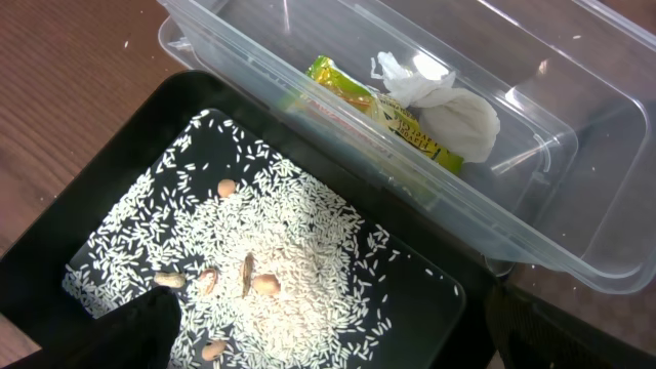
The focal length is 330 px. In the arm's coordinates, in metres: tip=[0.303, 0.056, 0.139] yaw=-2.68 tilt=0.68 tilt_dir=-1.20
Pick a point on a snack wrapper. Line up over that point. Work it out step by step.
Snack wrapper: at (379, 108)
Where the gripper would land: (312, 277)
Error right in the picture ≈ 0.046 m
Error up in the picture ≈ 0.119 m
Picture right, in the arm's axes = (cos(yaw), sin(yaw)) = (cos(-2.68), sin(-2.68)) = (-0.895, -0.445)
Picture up, in the arm's axes = (-sin(yaw), cos(yaw)) = (0.445, -0.895)
Move = error right * picture right + error up * picture up = 0.046 * (-0.895, -0.445) + 0.119 * (0.445, -0.895) = (0.012, -0.127) m
Goal = tip + move = (0.303, 0.056) + (0.012, -0.127) = (0.315, -0.071) m
Length of the move = sqrt(0.012^2 + (-0.127)^2) = 0.128 m
Lined up before moving (within 0.02 m)? 0.128 >= 0.02, so no
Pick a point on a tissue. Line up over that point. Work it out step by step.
Tissue: at (450, 108)
Where the gripper would land: (312, 277)
Error right in the picture ≈ 0.092 m
Error up in the picture ≈ 0.116 m
Picture right, in the arm's axes = (cos(yaw), sin(yaw)) = (cos(-2.68), sin(-2.68)) = (-0.895, -0.445)
Picture up, in the arm's axes = (-sin(yaw), cos(yaw)) = (0.445, -0.895)
Move = error right * picture right + error up * picture up = 0.092 * (-0.895, -0.445) + 0.116 * (0.445, -0.895) = (-0.031, -0.145) m
Goal = tip + move = (0.303, 0.056) + (-0.031, -0.145) = (0.272, -0.089) m
Length of the move = sqrt((-0.031)^2 + (-0.145)^2) = 0.148 m
Lined up before moving (within 0.02 m)? 0.148 >= 0.02, so no
